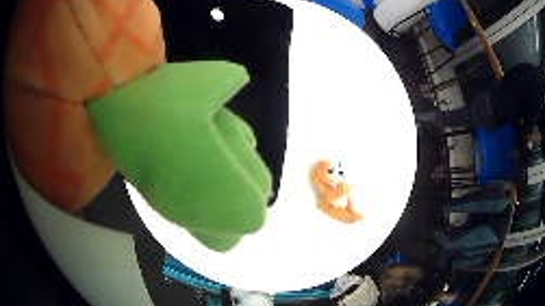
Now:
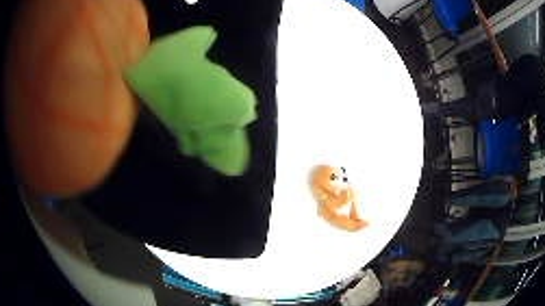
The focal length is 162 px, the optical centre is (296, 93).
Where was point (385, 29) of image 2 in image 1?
[383, 43]
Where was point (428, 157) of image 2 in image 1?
[425, 164]
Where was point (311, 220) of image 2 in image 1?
[310, 212]
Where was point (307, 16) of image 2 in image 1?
[309, 32]
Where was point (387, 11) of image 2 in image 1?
[386, 25]
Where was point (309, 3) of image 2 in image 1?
[312, 22]
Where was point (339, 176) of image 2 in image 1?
[336, 170]
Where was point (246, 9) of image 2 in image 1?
[263, 29]
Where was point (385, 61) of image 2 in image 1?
[379, 73]
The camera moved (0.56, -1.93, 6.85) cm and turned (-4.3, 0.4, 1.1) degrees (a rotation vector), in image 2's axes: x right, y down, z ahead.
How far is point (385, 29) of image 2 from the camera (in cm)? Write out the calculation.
In image 1: (383, 43)
Lens distortion: too large to triangulate
Depth ≈ 188.4 cm
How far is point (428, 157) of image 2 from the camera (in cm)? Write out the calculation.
In image 1: (425, 164)
Lens distortion: too large to triangulate
Depth ≈ 150.8 cm
